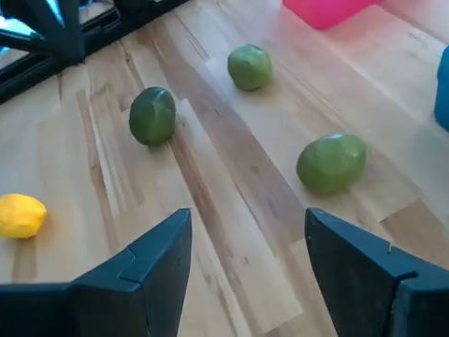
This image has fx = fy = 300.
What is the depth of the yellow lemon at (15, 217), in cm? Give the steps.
Real size ≈ 4.7 cm
Edges: (15, 194), (15, 238)
Size in pixels = 238 − 194 = 44 px
Depth = focal length × real size ÷ size in pixels = 300 × 4.7 ÷ 44 = 32.0 cm
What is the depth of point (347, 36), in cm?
36.5
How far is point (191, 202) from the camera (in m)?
0.306
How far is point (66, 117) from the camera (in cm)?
44.4
